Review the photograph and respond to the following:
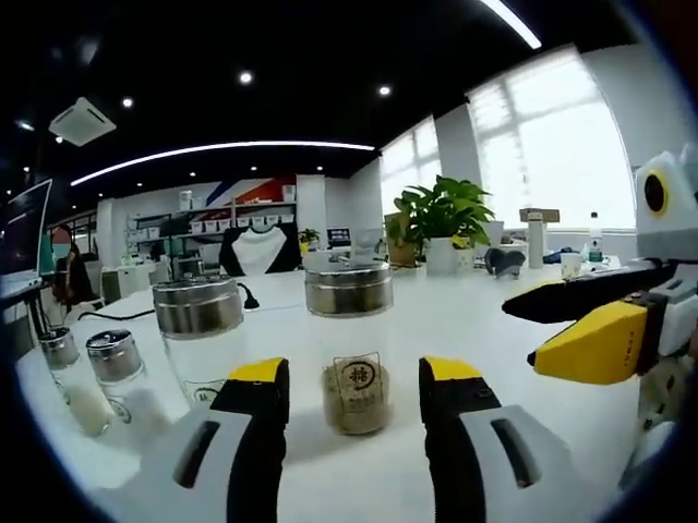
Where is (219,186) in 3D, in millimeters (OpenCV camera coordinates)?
(-3254, -1748, 4571)

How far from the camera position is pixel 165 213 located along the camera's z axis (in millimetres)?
3862

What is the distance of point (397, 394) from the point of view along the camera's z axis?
17.9 centimetres

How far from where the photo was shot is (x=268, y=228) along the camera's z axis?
1188 millimetres

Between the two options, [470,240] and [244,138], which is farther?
[244,138]

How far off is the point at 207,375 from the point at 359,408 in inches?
3.69

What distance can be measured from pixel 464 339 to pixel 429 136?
338.5cm

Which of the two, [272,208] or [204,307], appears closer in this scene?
[204,307]

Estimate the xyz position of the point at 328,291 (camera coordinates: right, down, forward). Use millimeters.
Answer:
(-15, 17, 122)

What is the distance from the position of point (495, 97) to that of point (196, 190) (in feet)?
19.544

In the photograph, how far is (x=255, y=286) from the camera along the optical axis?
74.9 cm

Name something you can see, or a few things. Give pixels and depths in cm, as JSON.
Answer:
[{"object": "seasoning bottle", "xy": [353, 348], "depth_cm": 12.2}, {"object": "white table", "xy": [510, 376], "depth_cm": 16.9}, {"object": "potted plant", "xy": [441, 215], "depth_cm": 73.8}, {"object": "bigger steel-lidded jar", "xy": [200, 338], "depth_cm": 8.8}]

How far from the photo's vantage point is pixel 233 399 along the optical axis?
2.42 inches

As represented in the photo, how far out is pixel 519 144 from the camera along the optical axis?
65.24 inches

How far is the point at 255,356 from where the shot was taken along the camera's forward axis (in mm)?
255

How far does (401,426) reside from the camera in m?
0.137

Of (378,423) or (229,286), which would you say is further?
(378,423)

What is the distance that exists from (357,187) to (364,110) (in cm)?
230.6
